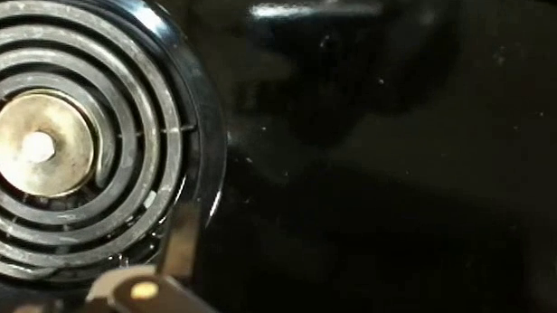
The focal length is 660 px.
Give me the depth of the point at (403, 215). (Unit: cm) About 35.5 centimeters
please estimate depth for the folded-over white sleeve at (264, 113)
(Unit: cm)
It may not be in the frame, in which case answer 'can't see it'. can't see it
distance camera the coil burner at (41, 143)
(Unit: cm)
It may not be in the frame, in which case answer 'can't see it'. About 33.8 centimeters
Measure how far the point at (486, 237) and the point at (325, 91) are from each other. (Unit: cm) About 11.7 centimeters
